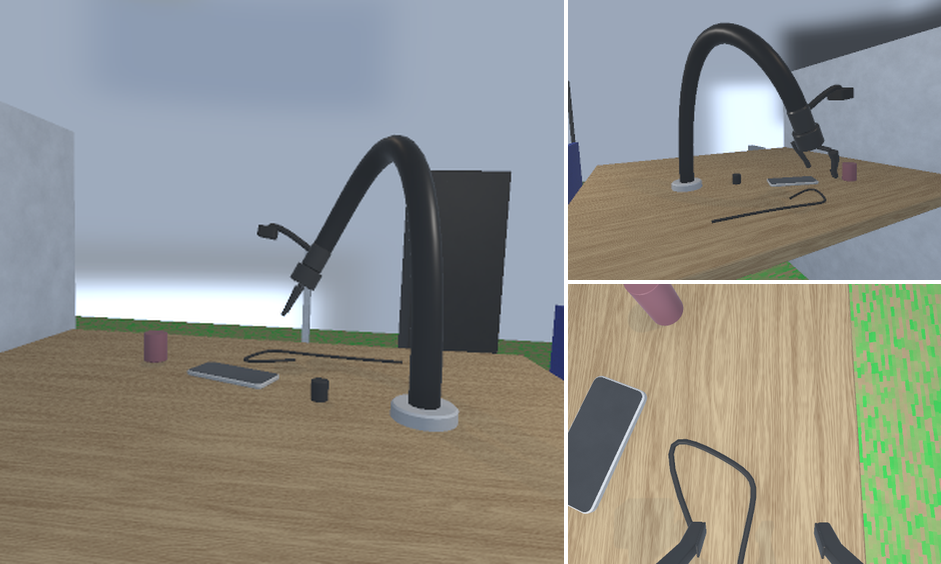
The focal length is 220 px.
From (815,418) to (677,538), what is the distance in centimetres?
19.8

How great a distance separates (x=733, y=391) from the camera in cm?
25.5

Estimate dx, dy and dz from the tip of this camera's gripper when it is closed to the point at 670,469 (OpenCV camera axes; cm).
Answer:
(-9.6, -2.1, 9.1)

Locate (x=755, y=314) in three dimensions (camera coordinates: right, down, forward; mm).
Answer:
(1, -135, 269)

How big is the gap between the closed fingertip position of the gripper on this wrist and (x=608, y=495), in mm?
199

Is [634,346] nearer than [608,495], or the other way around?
[608,495]

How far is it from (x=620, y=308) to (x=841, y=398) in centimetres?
30.7

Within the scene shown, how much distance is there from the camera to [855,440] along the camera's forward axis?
9.14 inches

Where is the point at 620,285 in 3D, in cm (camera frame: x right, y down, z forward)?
(-18.2, -18.8, 29.7)

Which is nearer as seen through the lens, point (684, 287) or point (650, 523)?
point (650, 523)

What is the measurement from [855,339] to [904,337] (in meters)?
0.23

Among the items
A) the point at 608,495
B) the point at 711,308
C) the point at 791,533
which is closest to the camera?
the point at 791,533

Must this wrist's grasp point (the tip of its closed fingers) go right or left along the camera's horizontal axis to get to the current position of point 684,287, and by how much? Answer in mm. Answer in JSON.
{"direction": "left", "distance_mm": 96}

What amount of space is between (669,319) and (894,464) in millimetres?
1068

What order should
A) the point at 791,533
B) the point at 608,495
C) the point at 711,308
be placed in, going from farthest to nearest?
the point at 711,308
the point at 608,495
the point at 791,533

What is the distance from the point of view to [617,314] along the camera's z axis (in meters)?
0.29

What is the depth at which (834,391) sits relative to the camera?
243mm

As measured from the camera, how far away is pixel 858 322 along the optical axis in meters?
1.10

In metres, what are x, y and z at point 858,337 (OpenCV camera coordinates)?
(0.522, -0.434, 1.092)

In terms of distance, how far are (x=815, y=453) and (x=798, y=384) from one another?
7.9cm

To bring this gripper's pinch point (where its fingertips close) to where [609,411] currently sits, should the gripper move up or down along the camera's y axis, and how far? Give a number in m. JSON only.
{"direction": "up", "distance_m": 0.086}

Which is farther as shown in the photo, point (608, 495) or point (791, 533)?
point (608, 495)

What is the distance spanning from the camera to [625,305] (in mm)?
291

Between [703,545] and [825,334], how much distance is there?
0.27 meters

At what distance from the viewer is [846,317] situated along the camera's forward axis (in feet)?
0.84

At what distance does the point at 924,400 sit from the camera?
1010mm

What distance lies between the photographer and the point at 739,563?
0.716ft
